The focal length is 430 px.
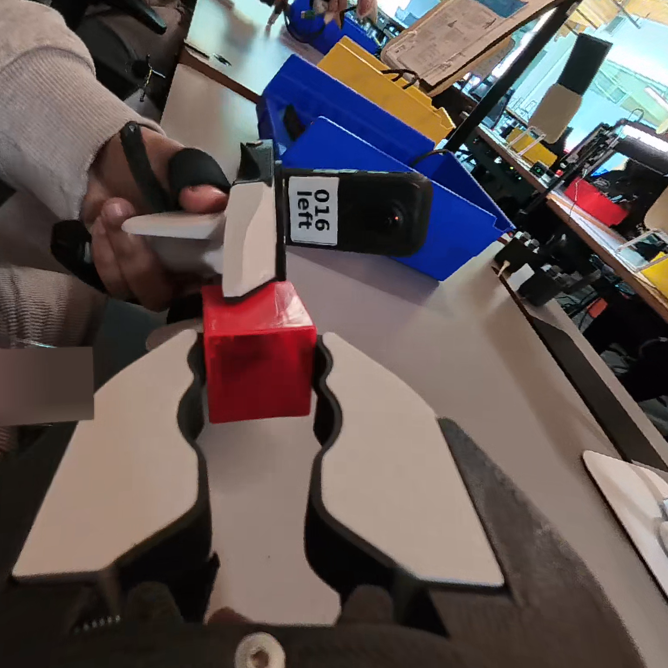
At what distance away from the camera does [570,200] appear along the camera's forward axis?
8.585 feet

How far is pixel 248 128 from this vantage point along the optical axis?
23.53 inches

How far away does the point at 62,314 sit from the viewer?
0.301 meters

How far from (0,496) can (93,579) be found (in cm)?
2.5

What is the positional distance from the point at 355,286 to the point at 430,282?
0.167 m

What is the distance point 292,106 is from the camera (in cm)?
58.3

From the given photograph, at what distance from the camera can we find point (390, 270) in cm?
54.7

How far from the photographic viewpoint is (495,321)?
2.077 ft

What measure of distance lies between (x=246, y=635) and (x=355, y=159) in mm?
459

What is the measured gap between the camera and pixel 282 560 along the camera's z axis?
0.685 feet

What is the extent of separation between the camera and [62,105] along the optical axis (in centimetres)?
22.5

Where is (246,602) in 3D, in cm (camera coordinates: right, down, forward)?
(-4.0, 12.2, 18.4)

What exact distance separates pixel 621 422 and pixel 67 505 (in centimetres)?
71.0

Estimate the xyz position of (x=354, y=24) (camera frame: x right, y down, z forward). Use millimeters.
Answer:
(39, -908, 1382)

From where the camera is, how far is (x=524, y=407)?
501mm

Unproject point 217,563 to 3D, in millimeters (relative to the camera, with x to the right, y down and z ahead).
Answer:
(-55, 106, 186)
